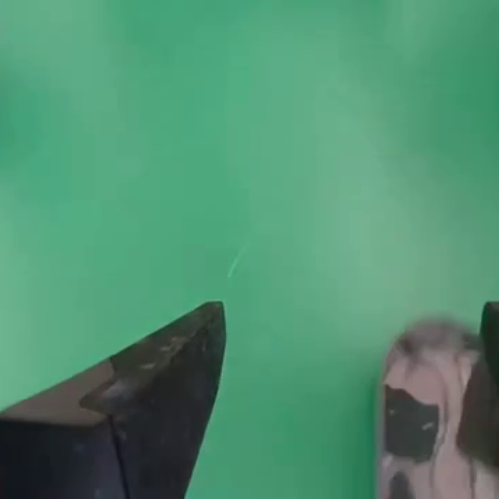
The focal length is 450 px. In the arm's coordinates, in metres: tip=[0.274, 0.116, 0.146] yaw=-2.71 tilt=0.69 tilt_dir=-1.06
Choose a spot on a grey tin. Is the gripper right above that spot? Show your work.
Grey tin: at (419, 408)
Spot straight below the gripper: (349, 370)
Gap right in the image ~ 0.036 m
Gap up in the image ~ -0.020 m
Image right, in the arm's axes = (cos(yaw), sin(yaw)) = (cos(-2.71), sin(-2.71)) = (-0.908, -0.418)
Image up, in the arm's axes = (-sin(yaw), cos(yaw)) = (0.418, -0.908)
Move = gap right * image right + gap up * image up = 0.036 * (-0.908, -0.418) + (-0.020) * (0.418, -0.908) = (-0.041, 0.003) m
Target = tip + move = (0.274, 0.116) + (-0.041, 0.003) = (0.233, 0.119) m
Distance to move = sqrt((-0.041)**2 + 0.003**2) = 0.041 m
Lined up (within 0.02 m)? 0.041 >= 0.02, so no
